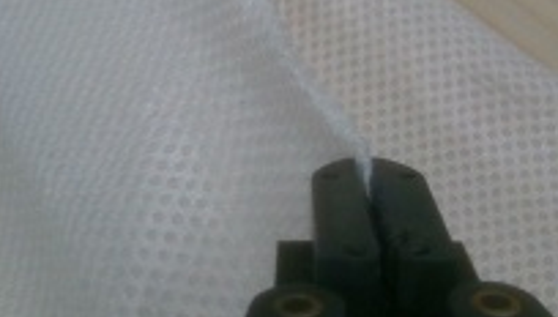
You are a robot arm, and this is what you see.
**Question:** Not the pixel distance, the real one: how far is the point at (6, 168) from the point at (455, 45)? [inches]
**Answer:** approx. 5.3 inches

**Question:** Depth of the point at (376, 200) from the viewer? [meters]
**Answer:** approx. 0.100 meters

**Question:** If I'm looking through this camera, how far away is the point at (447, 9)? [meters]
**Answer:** approx. 0.174 meters

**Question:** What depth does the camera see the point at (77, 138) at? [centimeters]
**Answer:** approx. 17.1 centimeters

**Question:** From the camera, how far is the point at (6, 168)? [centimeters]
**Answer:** approx. 17.5 centimeters

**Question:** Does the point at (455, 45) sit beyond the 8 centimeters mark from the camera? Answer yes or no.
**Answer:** yes

